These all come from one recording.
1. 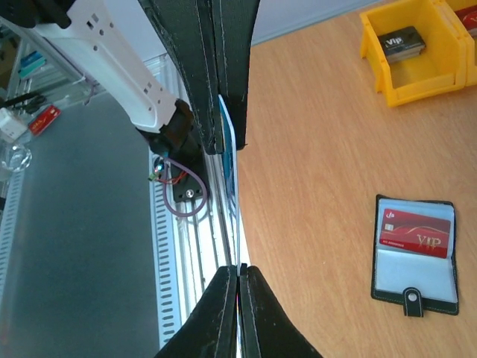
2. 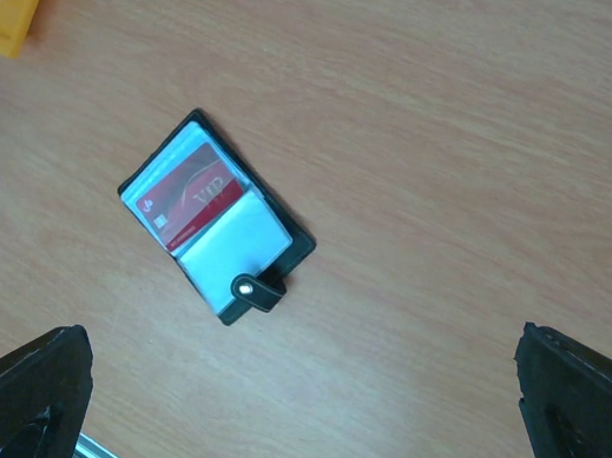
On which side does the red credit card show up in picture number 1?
right
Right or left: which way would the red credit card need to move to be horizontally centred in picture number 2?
right
